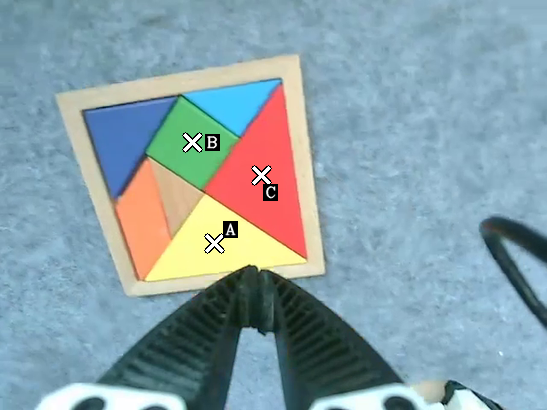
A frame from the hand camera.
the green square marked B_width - 3.4 centimetres
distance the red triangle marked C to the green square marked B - 3.8 centimetres
